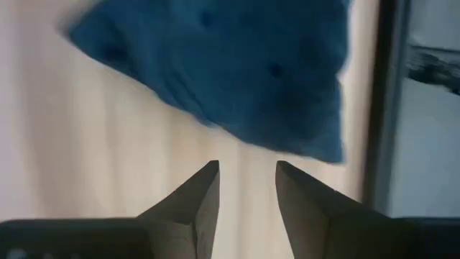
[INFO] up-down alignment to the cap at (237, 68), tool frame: 0.04 m up
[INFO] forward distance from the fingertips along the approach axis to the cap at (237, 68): 0.07 m
